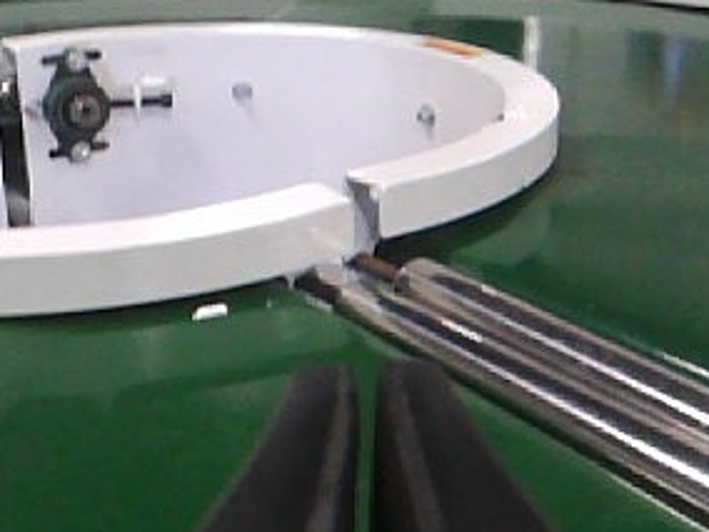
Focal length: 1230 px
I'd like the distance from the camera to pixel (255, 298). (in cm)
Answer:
About 65.1 centimetres.
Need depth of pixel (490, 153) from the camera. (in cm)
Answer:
About 75.1 centimetres.
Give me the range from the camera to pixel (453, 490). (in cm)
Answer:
About 9.9 centimetres.
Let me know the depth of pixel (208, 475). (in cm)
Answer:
About 49.3 centimetres.
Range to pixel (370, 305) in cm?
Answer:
About 64.4 centimetres.
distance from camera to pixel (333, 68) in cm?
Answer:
About 112.4 centimetres.
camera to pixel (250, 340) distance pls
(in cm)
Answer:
About 60.1 centimetres.
